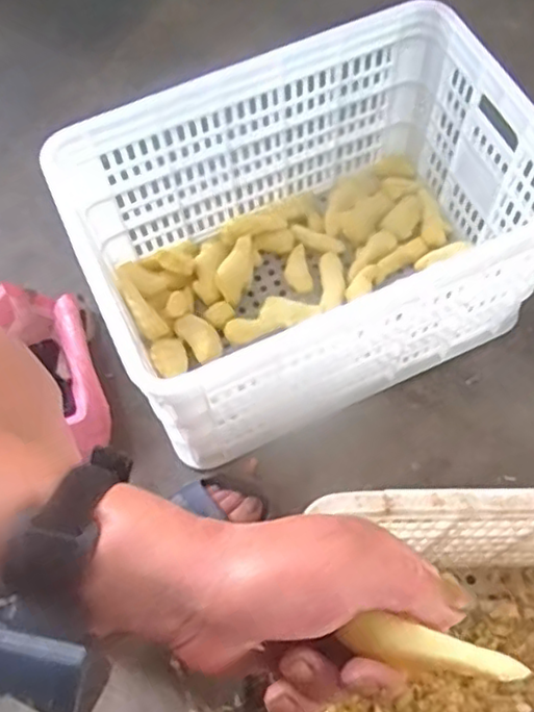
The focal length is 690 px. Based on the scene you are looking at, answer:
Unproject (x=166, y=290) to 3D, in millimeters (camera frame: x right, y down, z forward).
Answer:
(-133, -86, 914)

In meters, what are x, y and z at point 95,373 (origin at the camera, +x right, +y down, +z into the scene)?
(-0.225, 0.023, 0.907)

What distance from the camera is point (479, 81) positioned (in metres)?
0.779

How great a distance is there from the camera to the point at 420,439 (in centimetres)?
87.3

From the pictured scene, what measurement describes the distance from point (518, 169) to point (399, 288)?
0.228 m

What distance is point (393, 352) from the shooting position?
80.8 cm

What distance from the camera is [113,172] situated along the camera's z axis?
805 mm

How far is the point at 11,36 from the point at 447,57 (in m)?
0.654

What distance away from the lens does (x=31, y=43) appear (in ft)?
3.453

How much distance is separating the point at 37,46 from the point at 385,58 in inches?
21.48

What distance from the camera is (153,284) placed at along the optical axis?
2.994 ft

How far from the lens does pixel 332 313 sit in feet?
2.239

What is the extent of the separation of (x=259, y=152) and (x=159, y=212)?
15.1 centimetres

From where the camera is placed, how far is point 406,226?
948mm

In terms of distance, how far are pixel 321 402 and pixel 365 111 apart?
1.256ft

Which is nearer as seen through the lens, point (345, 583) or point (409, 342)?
point (345, 583)

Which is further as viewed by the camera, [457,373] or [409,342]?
[457,373]

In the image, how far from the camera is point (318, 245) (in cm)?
92.9

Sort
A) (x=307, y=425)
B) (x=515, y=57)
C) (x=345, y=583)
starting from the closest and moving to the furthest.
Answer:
(x=345, y=583) < (x=307, y=425) < (x=515, y=57)

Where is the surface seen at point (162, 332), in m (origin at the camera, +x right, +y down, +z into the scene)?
(-0.135, -0.030, 0.897)

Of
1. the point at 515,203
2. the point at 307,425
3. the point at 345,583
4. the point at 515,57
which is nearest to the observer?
the point at 345,583

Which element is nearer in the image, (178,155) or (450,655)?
(450,655)

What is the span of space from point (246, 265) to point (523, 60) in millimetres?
569
